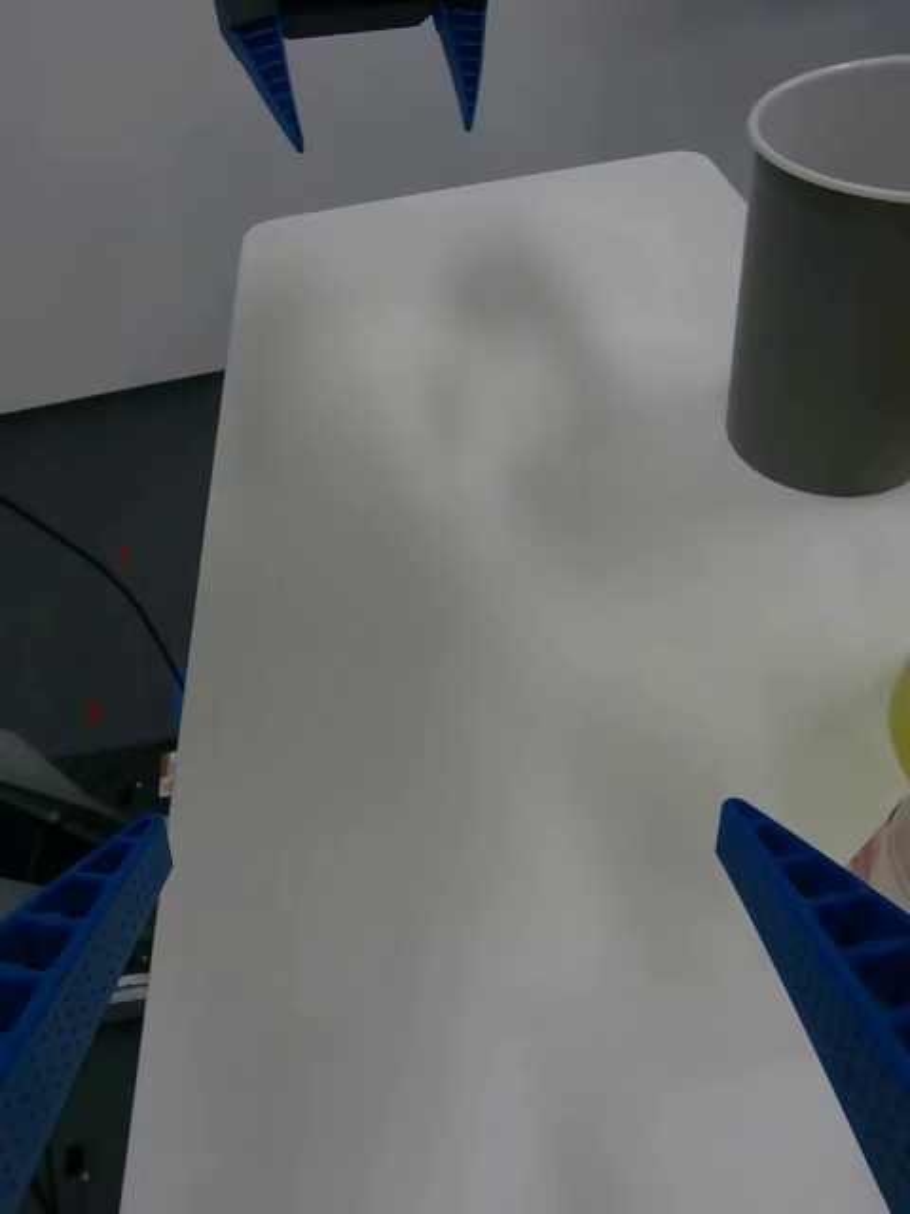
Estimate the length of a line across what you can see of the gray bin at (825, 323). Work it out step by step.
Actual span: about 28.0 cm
Opposite edges: (818, 71), (818, 494)
Apparent span = 494 - 71 = 423 px
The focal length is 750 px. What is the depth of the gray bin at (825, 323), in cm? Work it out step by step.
Distance from the camera = focal length * actual span / apparent span = 750 * 28.0 / 423 = 49.6 cm
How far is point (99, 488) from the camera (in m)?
2.02
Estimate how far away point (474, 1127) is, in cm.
34.3
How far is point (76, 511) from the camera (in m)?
1.99
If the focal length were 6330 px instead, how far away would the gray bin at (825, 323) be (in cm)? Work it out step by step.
Distance from the camera = focal length * actual span / apparent span = 6330 * 28.0 / 423 = 419.0 cm
